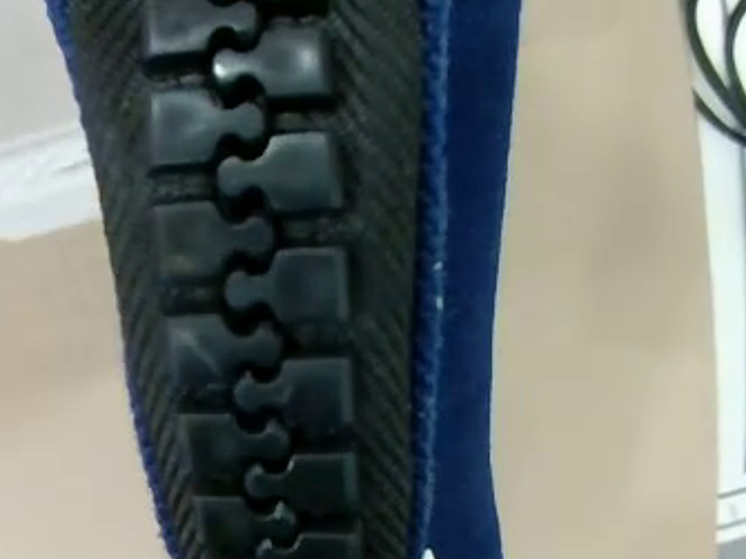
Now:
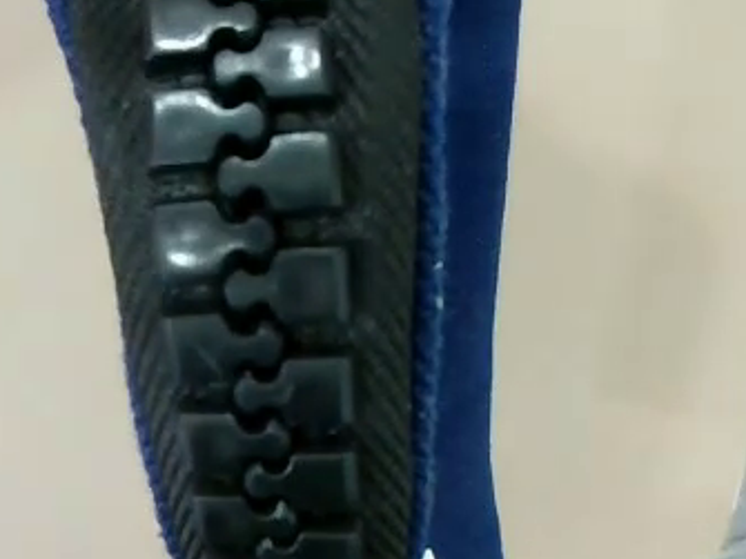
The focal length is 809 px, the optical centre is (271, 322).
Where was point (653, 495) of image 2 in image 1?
out of view
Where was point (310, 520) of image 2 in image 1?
on the gripper
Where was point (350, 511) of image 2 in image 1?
on the gripper
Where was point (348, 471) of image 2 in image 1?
on the gripper
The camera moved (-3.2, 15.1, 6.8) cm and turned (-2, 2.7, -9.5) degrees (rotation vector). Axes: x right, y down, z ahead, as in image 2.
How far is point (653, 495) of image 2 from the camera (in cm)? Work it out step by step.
Match in image 1: out of view, so can't triangulate
Depth: about 35.5 cm
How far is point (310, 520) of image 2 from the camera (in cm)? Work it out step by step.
Match in image 1: it moves with the camera, so can't triangulate
Depth: about 6.4 cm
